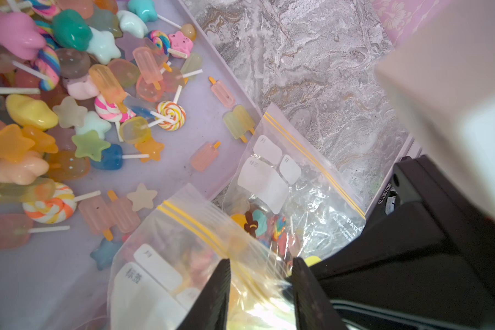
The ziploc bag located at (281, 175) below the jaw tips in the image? no
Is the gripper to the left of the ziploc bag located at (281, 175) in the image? yes
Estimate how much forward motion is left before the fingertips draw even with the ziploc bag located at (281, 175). 9.3 centimeters
